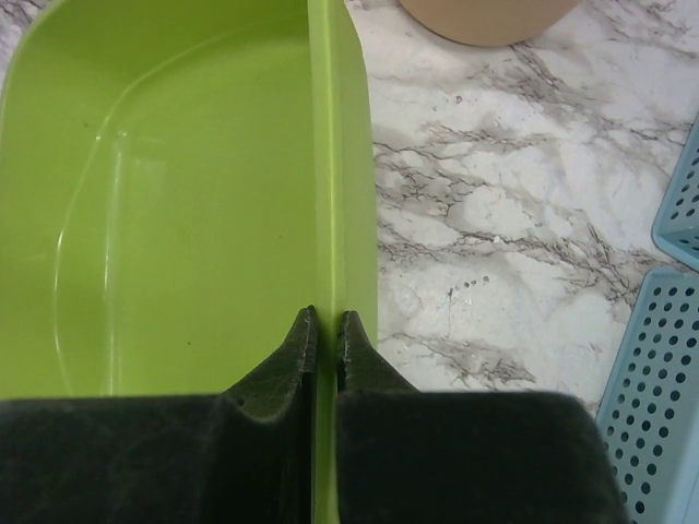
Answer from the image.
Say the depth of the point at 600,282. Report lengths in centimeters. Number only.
39.9
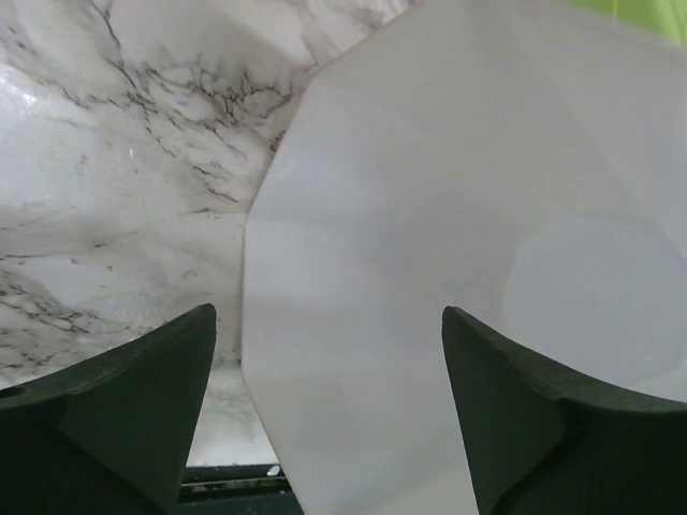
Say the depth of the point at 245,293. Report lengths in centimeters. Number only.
24.8
